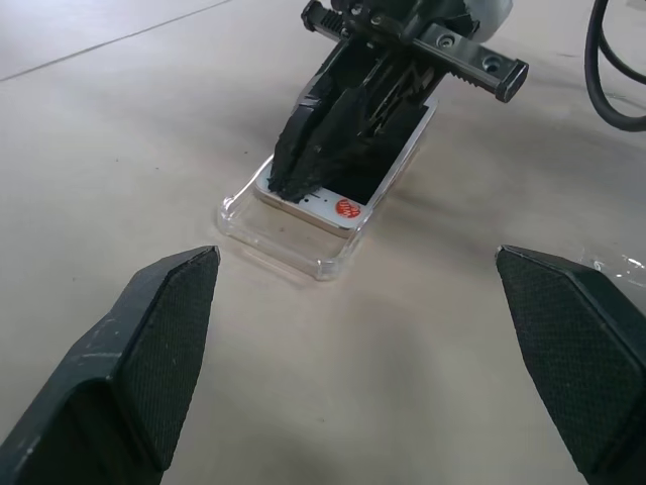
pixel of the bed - No bed in view.
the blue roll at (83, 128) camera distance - Not in view.
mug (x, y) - Not in view.
distant one of the case at (293, 244), the point at (92, 73) - The point at (92, 73).
distance camera to the phone - 7 inches.
